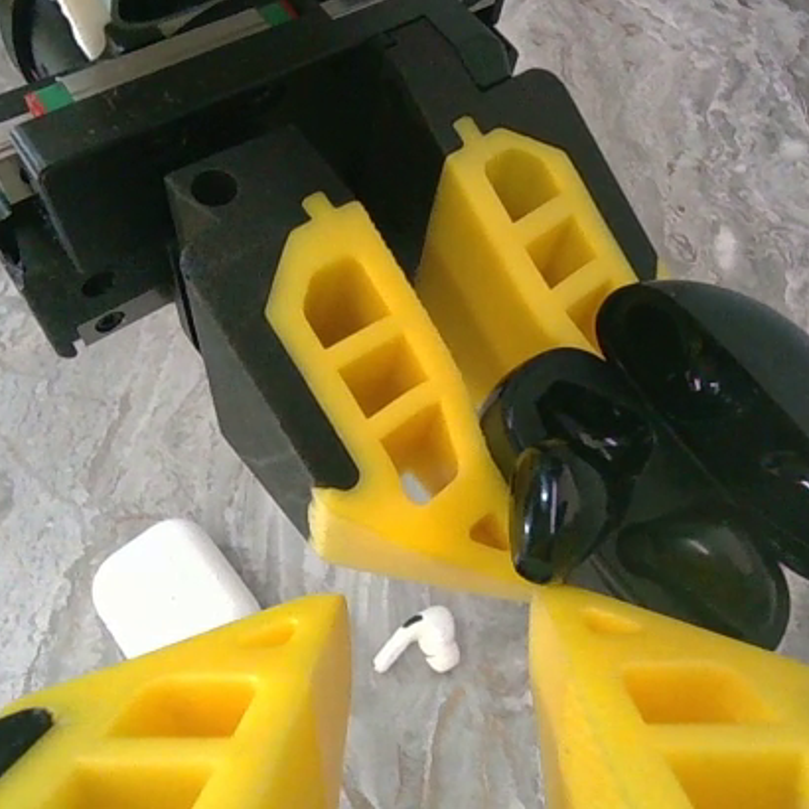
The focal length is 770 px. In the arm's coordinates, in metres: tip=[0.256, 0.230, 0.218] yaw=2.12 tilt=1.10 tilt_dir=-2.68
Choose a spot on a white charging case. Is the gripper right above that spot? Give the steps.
White charging case: pixel (176, 588)
Going straight down, the gripper lands at: (343, 798)
Gap right in the picture ≈ -0.063 m
Gap up in the picture ≈ 0.061 m
Picture right, in the arm's axes = (cos(yaw), sin(yaw)) = (cos(2.12), sin(2.12)) = (-0.522, 0.853)
Picture up, in the arm's axes = (-sin(yaw), cos(yaw)) = (-0.853, -0.522)
Move = gap right × picture right + gap up × picture up = -0.063 × (-0.522, 0.853) + 0.061 × (-0.853, -0.522) = (-0.019, -0.086) m
Goal = tip + move = (0.256, 0.230) + (-0.019, -0.086) = (0.237, 0.144) m
Distance to move = √((-0.019)² + (-0.086)²) = 0.088 m
Lined up (within 0.02 m)? 0.088 ≥ 0.02, so no
